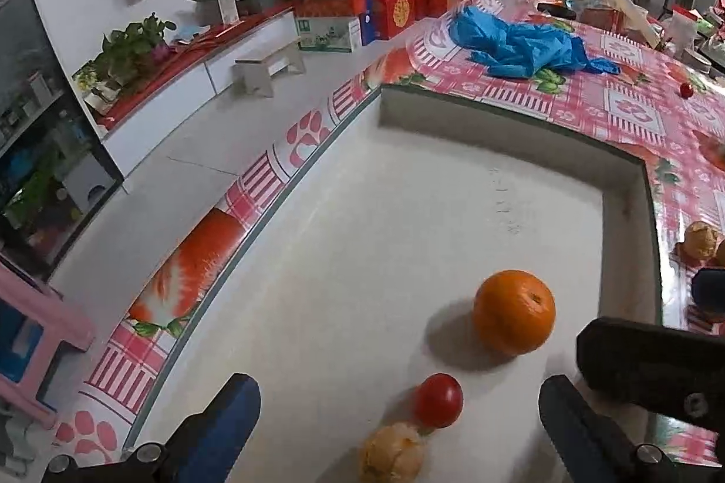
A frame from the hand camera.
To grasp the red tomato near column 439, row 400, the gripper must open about 2.0 centimetres.
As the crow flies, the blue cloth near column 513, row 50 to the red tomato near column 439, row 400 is 38.3 centimetres.
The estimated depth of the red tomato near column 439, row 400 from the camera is 14.1 centimetres.
